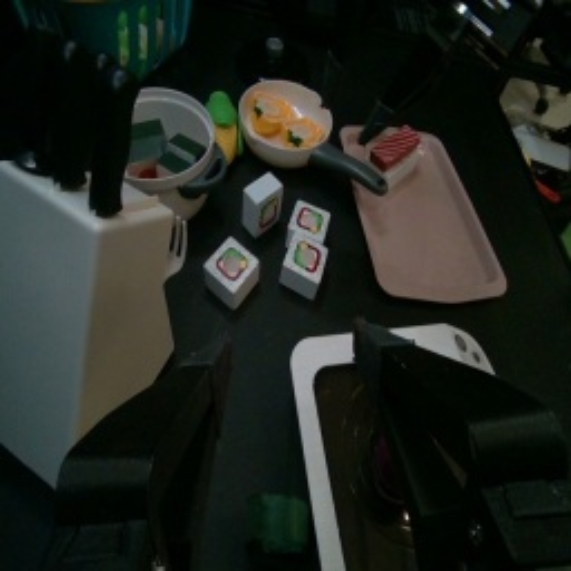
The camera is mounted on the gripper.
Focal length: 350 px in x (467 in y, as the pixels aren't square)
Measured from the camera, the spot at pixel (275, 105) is 440 mm away.
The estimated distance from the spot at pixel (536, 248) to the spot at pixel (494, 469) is 424 mm.
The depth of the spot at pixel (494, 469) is 71 mm.
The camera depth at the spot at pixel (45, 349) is 196 mm.
